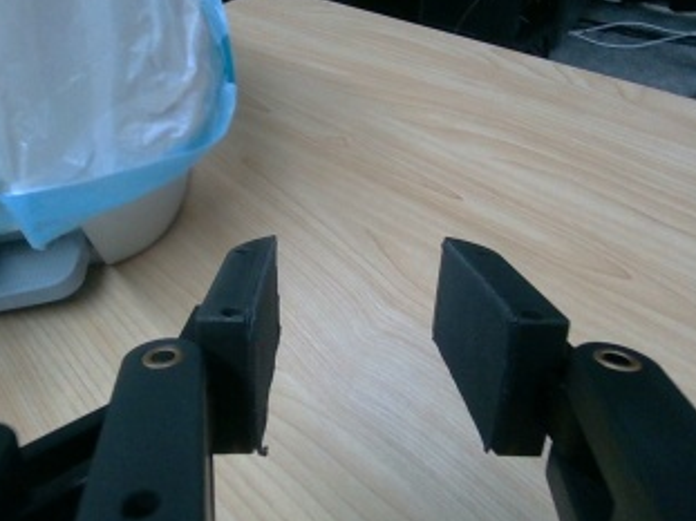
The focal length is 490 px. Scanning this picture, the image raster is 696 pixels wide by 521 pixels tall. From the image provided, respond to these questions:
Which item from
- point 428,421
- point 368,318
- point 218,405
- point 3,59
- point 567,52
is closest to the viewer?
point 218,405

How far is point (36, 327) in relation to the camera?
0.252 metres

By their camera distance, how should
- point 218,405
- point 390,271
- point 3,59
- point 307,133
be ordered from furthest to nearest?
point 307,133
point 390,271
point 3,59
point 218,405

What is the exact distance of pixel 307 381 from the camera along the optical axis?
8.81 inches

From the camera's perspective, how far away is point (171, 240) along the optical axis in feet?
0.960

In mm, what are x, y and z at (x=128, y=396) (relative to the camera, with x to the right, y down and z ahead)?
(-28, 18, 60)

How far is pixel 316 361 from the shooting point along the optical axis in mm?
231

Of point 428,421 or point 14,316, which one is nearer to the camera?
point 428,421

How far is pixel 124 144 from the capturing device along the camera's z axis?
0.204 meters

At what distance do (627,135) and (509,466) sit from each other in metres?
0.249

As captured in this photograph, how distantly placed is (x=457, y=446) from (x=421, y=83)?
29.9 centimetres

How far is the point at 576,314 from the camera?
0.243 meters

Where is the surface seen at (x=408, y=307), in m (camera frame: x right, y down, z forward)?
(0.030, 0.024, 0.250)

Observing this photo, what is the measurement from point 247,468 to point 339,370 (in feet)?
0.193

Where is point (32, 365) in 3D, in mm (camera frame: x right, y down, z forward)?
(-161, 54, 236)

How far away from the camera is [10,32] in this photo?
16.5cm

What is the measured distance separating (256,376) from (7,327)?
9.73 inches

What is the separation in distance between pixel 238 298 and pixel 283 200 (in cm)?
23.9

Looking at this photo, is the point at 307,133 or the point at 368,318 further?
the point at 307,133

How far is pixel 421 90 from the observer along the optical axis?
0.395 meters

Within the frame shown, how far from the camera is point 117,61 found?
192 mm

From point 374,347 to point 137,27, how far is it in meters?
0.174

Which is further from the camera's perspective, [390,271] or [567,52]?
[567,52]
